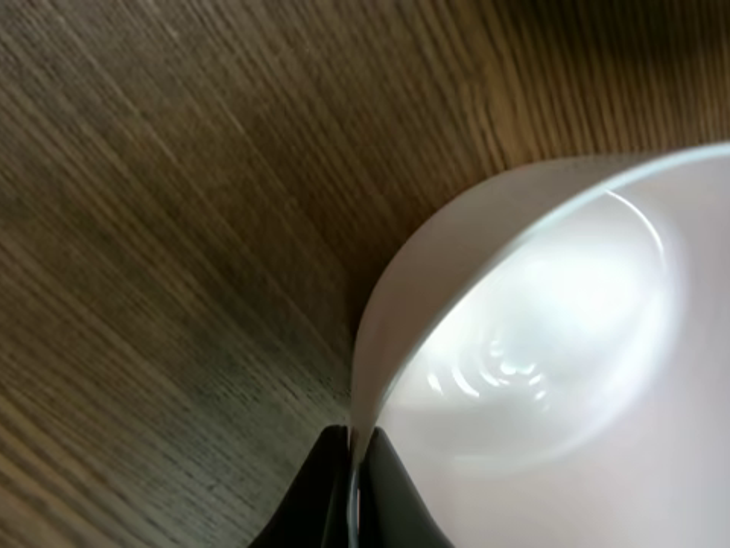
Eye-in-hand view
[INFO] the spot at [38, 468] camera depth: 4.6 inches
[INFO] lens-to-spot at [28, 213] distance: 3.8 inches
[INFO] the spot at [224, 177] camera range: 4.0 inches
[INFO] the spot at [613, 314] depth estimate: 5.2 inches
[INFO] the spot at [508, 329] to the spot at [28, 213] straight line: 4.4 inches
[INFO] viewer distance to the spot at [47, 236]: 3.9 inches
